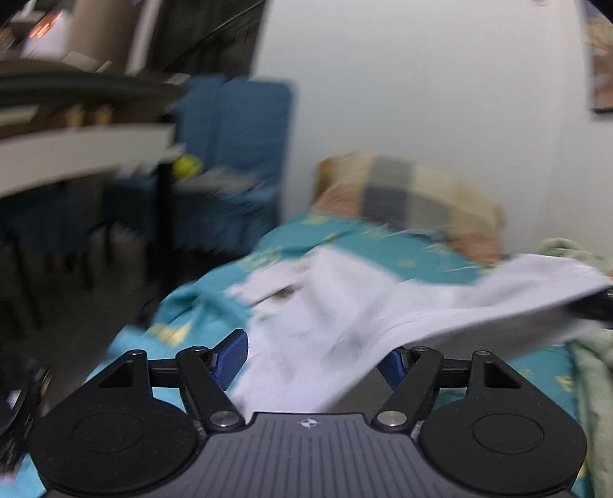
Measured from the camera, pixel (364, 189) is 39 inches away.
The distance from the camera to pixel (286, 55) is 43 inches.
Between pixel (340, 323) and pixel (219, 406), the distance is 11 inches.
